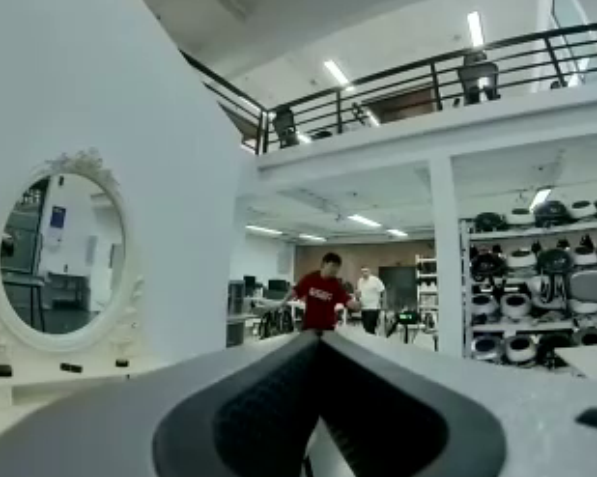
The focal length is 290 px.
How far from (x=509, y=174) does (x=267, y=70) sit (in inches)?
188.46

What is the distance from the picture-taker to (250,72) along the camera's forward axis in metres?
5.279

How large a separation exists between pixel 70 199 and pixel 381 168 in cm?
295.1

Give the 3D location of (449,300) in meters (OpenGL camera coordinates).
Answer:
(1.386, -0.604, -2.534)

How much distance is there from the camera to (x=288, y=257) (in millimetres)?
7393

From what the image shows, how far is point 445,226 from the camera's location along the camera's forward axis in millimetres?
2599

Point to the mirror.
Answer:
(62,255)

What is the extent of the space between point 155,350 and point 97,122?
961 mm

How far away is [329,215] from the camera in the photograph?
222.10 inches

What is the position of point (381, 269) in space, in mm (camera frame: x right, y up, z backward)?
(2150, -834, -7465)

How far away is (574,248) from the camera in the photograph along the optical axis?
7.012ft

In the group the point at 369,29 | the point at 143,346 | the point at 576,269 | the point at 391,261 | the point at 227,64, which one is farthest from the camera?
the point at 391,261

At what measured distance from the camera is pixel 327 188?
4.533 metres

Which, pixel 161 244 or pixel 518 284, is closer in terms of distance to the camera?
pixel 161 244

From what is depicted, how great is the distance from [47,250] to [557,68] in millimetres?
4042

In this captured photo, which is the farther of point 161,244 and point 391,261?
point 391,261

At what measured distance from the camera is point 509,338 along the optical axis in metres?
2.381

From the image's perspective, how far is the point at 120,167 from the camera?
1.046 m
